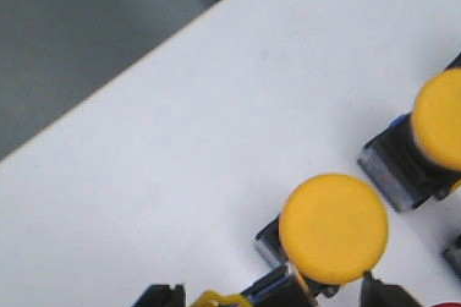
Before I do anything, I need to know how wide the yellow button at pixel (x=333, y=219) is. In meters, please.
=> 0.037m
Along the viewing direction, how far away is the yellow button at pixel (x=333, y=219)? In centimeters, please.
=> 20.4cm
